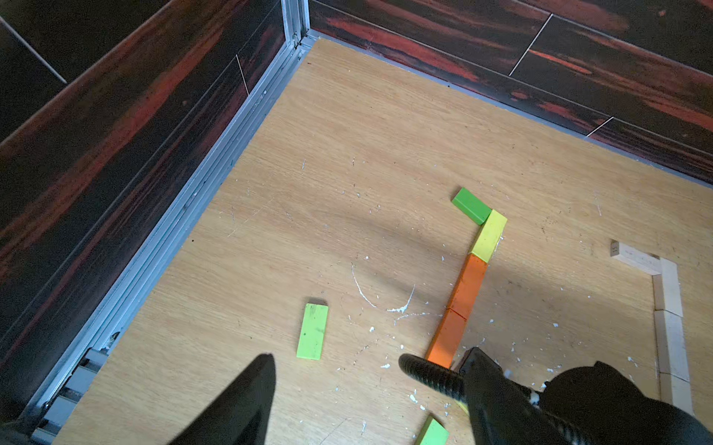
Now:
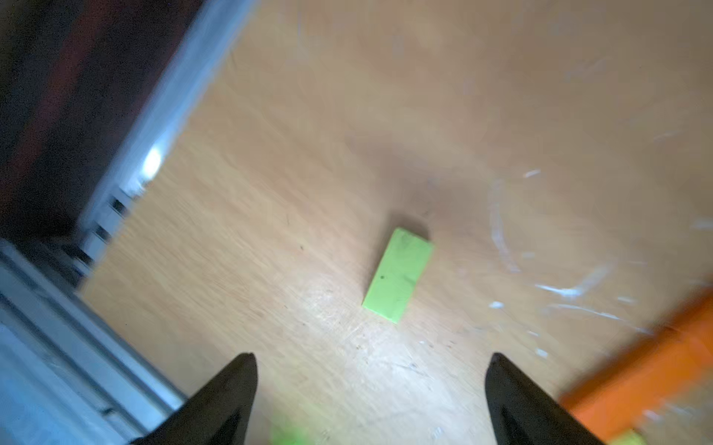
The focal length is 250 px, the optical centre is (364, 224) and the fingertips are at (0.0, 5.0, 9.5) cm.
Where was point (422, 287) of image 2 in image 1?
[329, 334]
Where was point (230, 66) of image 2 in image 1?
[191, 244]
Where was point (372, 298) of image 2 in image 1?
[301, 349]
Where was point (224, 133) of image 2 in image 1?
[188, 282]
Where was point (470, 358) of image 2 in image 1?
[368, 366]
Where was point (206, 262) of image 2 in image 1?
[178, 374]
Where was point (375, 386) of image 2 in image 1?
[316, 413]
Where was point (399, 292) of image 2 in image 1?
[316, 339]
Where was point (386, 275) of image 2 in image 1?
[306, 332]
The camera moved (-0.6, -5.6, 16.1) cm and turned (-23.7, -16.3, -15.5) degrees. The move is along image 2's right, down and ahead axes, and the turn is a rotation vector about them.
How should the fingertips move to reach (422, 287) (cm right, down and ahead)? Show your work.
Match in image 1: (329, 334)
Lens distortion: small, but non-square pixels can throw off triangulation
Depth by eye: about 18.8 cm
Right of the camera: about 4.3 cm
Down from the camera: about 4.4 cm
Offset = (right, down, depth) - fingertips = (4.3, 4.4, 18.8) - (0.0, 5.0, 9.5) = (4.3, -0.6, 9.3) cm
Between the fingers? no
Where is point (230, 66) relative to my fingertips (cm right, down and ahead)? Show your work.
Match in image 1: (191, 244)
Lens distortion: small
With the camera's turn undone = (191, 244) rotated by (23.7, 16.3, 15.5) degrees = (286, 106)
Disparity in x = 286 - 230 = 56 px
Pixels from centre = 286 - 364 = -78 px
Depth = (focal length * move right - pixels from centre * move ahead) / disparity = (250 * (-0.6) - (-78) * 16.1) / 56 = (-150 - (-1255.8)) / 56 = 1105.8 / 56 = 19.7 cm
Right of the camera: about -10.5 cm
Down from the camera: about -11.7 cm
Offset = (right, down, depth) - fingertips = (-10.5, -11.7, 19.7) - (0.0, 5.0, 9.5) = (-10.5, -16.7, 10.2) cm
Between the fingers? no
